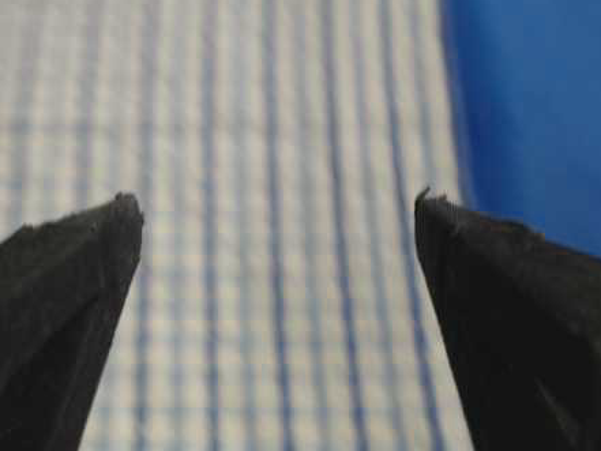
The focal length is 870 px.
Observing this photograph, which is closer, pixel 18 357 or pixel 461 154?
pixel 18 357

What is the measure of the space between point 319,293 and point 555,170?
111 millimetres

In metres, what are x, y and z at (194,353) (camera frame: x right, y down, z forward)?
(-0.039, 0.047, 0.317)

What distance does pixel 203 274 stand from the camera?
1.089 ft

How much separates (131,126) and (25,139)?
4.4 cm

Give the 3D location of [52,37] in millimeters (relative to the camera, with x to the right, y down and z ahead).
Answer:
(-109, -83, 375)

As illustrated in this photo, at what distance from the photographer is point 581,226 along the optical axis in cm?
34.6

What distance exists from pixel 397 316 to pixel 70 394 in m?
0.208

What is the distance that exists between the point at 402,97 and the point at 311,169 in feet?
0.176

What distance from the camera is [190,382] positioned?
0.312 m

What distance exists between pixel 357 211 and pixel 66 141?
0.405 ft

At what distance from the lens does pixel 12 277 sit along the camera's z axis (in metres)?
0.113

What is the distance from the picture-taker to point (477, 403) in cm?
13.4

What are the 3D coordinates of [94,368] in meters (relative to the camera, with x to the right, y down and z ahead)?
(-0.033, 0.023, 0.141)

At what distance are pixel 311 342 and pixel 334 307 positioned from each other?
17mm

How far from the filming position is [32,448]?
12.5 centimetres

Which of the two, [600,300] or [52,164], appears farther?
[52,164]

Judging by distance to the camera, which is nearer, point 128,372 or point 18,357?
point 18,357

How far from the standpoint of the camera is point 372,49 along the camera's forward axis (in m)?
0.382

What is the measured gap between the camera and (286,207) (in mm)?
347

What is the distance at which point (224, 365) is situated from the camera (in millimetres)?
316
